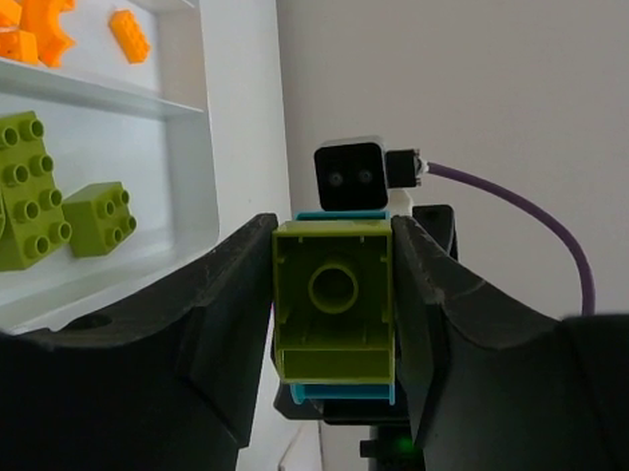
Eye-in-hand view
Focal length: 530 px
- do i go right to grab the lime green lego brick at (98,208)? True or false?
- false
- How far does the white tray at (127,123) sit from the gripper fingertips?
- 24.6cm
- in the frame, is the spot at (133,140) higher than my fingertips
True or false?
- true
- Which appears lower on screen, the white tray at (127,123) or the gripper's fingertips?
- the gripper's fingertips
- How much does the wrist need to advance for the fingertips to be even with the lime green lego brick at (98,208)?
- 7.3cm
